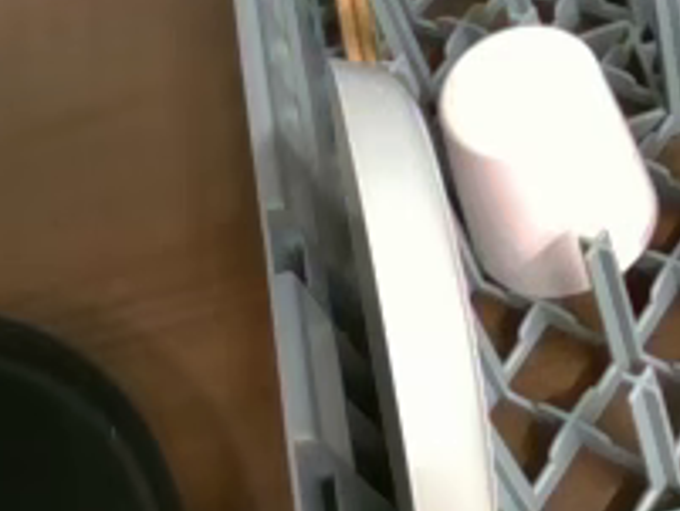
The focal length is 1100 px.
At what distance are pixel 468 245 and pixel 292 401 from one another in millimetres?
124

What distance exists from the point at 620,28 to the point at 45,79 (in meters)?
0.34

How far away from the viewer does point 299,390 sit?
1.197ft

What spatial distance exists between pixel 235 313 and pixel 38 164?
0.18 meters

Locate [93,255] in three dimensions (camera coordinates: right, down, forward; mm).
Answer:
(-128, 1, 575)

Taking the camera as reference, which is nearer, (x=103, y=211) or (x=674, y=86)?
(x=674, y=86)

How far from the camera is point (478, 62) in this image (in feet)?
1.32

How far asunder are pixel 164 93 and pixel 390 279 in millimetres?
383

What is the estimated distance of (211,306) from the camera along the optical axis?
0.53 metres

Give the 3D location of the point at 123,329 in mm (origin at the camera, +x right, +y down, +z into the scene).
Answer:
(-106, 37, 541)

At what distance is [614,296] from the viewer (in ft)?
1.27

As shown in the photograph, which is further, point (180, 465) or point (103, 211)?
point (103, 211)

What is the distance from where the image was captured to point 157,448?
1.609ft

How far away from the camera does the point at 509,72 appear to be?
1.295ft

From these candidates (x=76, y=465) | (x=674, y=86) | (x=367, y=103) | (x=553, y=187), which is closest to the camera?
(x=367, y=103)

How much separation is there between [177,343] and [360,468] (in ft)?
0.57

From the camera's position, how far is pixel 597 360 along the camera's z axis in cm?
43.6

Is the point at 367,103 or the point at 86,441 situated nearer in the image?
the point at 367,103

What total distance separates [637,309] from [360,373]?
0.398ft

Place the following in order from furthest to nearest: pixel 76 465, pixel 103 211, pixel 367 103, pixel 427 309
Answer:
pixel 103 211 → pixel 76 465 → pixel 367 103 → pixel 427 309

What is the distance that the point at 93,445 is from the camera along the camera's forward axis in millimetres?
508

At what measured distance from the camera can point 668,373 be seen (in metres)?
0.41

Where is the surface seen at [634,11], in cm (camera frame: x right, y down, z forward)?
(13.3, -10.9, 50.0)
